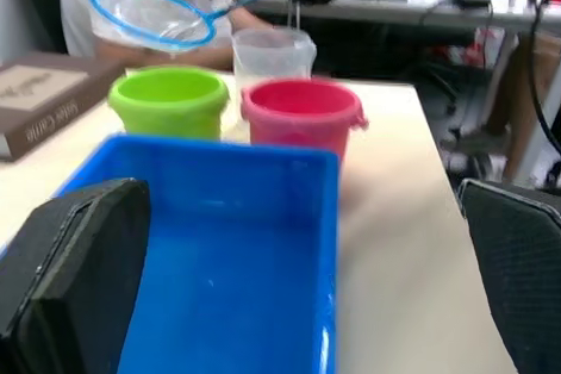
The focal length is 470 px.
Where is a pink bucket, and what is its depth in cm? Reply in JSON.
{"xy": [299, 105], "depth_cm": 47.1}
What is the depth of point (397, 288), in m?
0.347
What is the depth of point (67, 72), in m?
0.658
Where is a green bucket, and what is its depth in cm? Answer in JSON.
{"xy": [187, 116], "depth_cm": 41.4}
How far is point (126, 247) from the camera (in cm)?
8.1
